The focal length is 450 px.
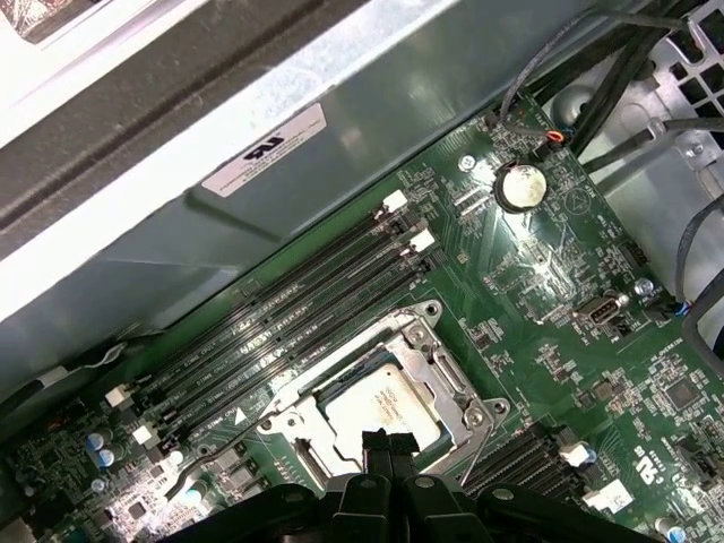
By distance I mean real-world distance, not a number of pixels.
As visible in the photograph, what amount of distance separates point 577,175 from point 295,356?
0.156 metres

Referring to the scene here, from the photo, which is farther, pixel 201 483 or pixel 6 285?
pixel 201 483

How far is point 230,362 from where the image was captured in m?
0.209

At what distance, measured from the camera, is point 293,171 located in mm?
123

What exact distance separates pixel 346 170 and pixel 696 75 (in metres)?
0.170

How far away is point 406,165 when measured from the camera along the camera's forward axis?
0.208m

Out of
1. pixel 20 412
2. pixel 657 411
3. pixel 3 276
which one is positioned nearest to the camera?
pixel 3 276

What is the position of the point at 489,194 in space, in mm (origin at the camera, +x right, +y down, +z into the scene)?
(59, -39, 208)

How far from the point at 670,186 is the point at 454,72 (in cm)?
15.3

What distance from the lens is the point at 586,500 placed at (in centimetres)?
20.7

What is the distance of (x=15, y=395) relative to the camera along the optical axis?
0.520 feet

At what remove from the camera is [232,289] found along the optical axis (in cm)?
20.9

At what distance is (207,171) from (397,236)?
0.487 feet

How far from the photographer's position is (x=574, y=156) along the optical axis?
0.682 feet

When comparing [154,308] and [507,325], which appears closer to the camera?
[154,308]

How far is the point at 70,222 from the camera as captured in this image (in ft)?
0.197

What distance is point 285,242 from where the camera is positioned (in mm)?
207

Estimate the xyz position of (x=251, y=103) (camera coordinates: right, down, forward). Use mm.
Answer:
(-15, -23, 60)

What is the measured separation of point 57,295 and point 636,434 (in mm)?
237

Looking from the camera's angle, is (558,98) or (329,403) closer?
(329,403)

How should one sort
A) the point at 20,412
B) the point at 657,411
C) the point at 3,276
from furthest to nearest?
the point at 657,411 > the point at 20,412 > the point at 3,276

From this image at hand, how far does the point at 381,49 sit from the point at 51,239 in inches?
2.04

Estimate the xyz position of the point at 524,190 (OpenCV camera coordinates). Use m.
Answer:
(0.073, -0.039, 0.202)
